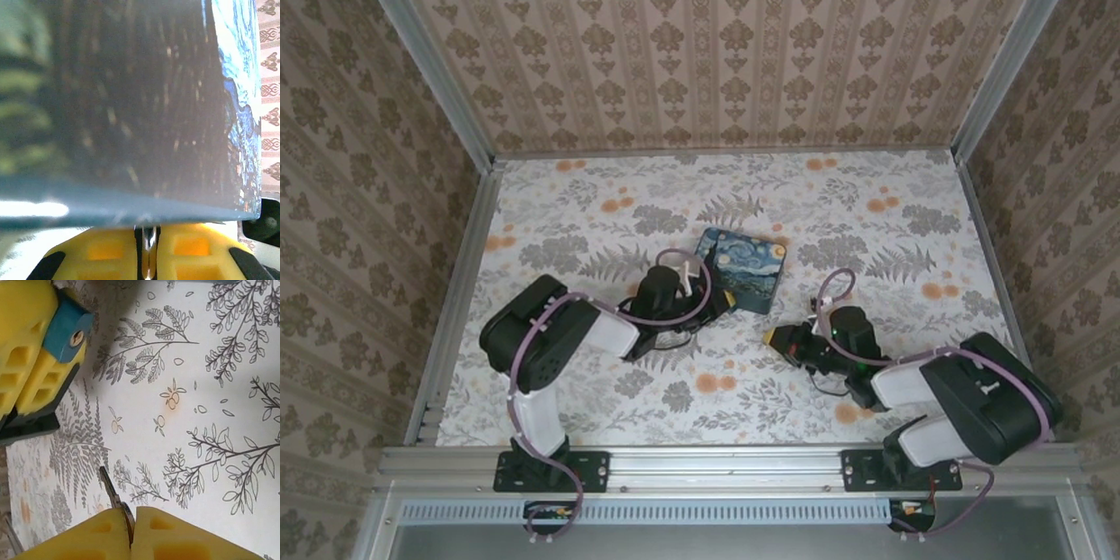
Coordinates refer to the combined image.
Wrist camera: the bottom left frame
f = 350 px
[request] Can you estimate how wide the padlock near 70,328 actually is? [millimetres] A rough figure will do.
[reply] 16
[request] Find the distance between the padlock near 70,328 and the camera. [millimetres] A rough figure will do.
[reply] 140
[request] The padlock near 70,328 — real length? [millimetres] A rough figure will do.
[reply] 25
